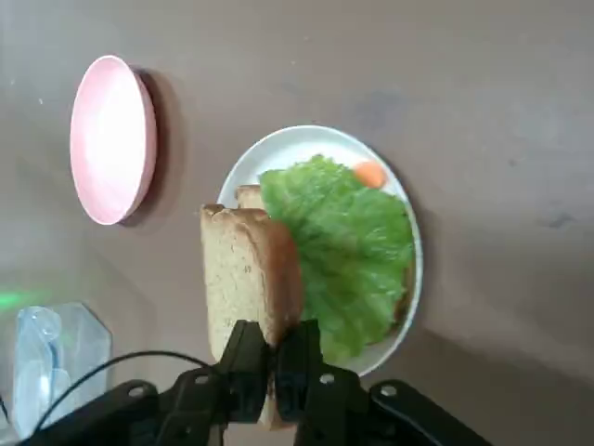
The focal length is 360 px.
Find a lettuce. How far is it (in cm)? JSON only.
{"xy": [348, 245], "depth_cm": 20.7}
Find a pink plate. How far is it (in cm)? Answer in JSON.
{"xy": [109, 139], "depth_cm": 46.3}
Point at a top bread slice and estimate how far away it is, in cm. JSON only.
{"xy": [245, 289], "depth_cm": 14.7}
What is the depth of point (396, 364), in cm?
23.7
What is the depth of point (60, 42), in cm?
56.0
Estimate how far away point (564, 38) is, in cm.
17.5
